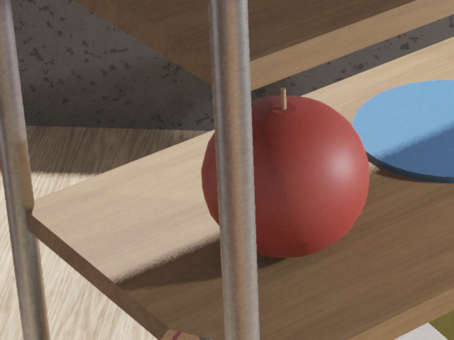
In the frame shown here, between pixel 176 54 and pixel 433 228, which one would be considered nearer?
pixel 176 54

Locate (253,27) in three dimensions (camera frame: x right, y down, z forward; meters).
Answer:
(0.010, -0.055, 0.631)

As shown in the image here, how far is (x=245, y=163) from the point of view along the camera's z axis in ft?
2.02

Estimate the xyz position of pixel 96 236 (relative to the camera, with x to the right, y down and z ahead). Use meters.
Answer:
(-0.063, 0.032, 0.785)

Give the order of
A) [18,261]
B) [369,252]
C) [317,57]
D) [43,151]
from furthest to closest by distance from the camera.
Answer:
1. [43,151]
2. [18,261]
3. [369,252]
4. [317,57]

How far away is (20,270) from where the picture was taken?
2.708 ft

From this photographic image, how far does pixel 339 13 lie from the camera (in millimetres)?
640

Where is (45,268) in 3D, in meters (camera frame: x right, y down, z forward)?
(-0.117, 0.064, 1.056)

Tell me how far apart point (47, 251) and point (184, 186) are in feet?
0.89

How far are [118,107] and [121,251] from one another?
43.7 cm

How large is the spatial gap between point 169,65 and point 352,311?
484mm

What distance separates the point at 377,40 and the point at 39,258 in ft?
0.85

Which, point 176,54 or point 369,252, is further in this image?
point 369,252

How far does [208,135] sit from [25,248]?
0.12 metres

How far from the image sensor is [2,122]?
781 mm

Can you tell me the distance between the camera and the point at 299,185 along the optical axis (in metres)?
0.72

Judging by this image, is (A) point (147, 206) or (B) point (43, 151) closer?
(A) point (147, 206)

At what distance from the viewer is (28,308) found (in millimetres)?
837

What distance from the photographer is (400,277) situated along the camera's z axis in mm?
746

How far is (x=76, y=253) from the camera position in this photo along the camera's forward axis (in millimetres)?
775

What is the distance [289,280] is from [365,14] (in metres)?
0.16

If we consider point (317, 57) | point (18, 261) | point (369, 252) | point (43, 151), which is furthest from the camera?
point (43, 151)

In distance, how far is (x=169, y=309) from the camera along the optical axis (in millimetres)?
732
